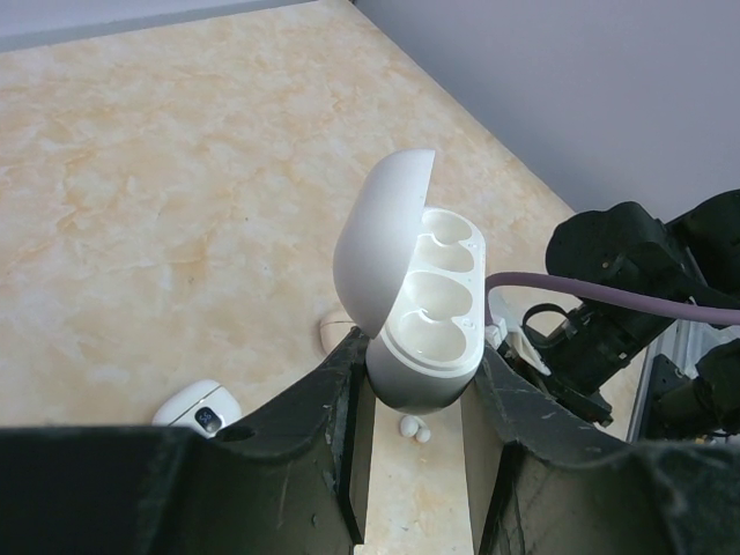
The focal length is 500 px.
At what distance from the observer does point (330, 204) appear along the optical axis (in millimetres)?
542

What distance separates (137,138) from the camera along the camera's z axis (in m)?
0.477

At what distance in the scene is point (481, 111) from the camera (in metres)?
0.853

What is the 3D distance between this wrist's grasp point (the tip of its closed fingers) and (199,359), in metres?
0.283

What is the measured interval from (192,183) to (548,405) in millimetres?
449

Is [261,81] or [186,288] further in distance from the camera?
[261,81]

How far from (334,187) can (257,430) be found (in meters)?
0.498

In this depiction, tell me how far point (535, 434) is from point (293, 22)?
74.9cm

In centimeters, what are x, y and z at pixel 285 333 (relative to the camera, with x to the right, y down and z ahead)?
(-7.1, 4.8, 43.3)

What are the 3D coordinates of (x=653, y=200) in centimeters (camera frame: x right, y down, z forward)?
(46.0, -12.5, 76.9)

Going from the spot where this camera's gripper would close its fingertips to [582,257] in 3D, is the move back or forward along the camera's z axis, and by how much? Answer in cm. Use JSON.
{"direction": "forward", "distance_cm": 16.8}

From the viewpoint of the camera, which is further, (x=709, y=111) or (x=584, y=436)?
(x=709, y=111)

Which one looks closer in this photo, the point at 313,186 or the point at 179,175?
the point at 179,175

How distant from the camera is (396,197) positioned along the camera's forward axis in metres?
0.109

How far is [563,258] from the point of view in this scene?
328 mm

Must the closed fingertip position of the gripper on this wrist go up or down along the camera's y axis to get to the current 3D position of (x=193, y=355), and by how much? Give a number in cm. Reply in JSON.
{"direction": "down", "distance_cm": 4.0}

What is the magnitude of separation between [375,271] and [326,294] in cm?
37.6

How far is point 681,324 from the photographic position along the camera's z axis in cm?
74.4

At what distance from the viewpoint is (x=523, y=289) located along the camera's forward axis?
2.006 ft

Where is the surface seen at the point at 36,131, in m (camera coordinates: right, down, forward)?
(-0.274, -0.121, 0.436)

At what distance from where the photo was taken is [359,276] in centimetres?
10.4

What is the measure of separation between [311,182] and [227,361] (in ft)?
0.755

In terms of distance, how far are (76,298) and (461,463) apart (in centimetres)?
33.3

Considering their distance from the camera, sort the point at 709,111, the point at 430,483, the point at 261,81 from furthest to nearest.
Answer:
the point at 709,111, the point at 261,81, the point at 430,483

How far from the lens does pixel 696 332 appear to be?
29.56 inches

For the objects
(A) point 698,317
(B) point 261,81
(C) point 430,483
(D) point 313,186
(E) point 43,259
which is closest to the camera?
(A) point 698,317

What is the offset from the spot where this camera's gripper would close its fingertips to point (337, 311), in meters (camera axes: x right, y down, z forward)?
(-0.044, 0.012, 0.322)
